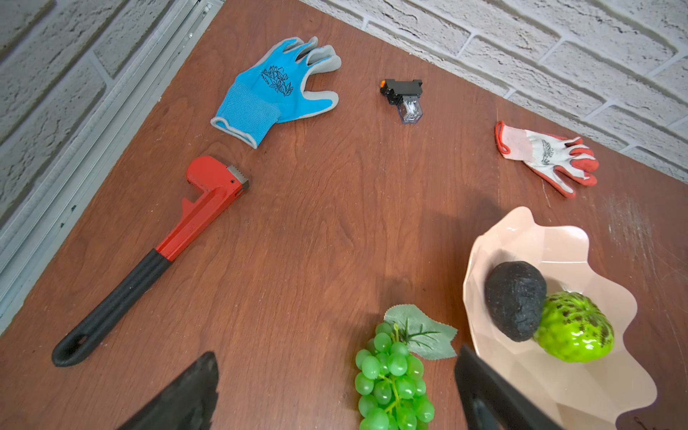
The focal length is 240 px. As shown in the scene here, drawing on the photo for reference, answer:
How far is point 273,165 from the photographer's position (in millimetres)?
322

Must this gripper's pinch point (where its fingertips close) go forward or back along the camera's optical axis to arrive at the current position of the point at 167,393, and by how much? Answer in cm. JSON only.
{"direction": "back", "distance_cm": 2.7}

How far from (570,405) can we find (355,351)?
261mm

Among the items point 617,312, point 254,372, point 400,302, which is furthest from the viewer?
point 617,312

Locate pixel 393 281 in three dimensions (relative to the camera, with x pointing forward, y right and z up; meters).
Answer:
(0.310, 0.070, -0.074)

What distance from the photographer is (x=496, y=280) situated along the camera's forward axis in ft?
1.00

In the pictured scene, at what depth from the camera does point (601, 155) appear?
0.52 meters

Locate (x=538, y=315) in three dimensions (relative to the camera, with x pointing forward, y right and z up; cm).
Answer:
(28.8, 23.9, -10.6)

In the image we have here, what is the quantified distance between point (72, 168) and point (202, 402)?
0.37 m

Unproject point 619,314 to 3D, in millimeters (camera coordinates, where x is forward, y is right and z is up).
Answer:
(326, 381, -120)

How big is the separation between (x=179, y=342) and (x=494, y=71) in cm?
65.1

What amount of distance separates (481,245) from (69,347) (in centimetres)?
42.7

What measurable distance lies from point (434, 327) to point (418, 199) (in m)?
0.18

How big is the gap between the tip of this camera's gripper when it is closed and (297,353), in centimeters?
18.8

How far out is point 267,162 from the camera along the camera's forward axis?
0.32m

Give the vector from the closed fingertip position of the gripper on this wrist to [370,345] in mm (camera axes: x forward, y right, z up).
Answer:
(175, 35, -81)

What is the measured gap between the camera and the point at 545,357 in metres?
0.32

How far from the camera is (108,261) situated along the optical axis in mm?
244

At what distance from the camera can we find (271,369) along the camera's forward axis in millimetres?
247

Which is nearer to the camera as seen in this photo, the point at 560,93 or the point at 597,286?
the point at 597,286

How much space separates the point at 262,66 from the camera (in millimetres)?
342

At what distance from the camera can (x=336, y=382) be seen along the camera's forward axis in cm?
25.8

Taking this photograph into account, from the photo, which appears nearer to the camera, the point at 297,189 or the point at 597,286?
the point at 297,189

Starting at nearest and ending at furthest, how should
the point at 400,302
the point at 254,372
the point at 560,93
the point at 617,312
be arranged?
1. the point at 254,372
2. the point at 400,302
3. the point at 617,312
4. the point at 560,93

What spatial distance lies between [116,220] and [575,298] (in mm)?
544

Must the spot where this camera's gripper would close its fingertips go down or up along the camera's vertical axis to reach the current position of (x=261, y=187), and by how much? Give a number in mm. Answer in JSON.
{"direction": "up", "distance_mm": 90}

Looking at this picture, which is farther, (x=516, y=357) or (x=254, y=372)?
(x=516, y=357)
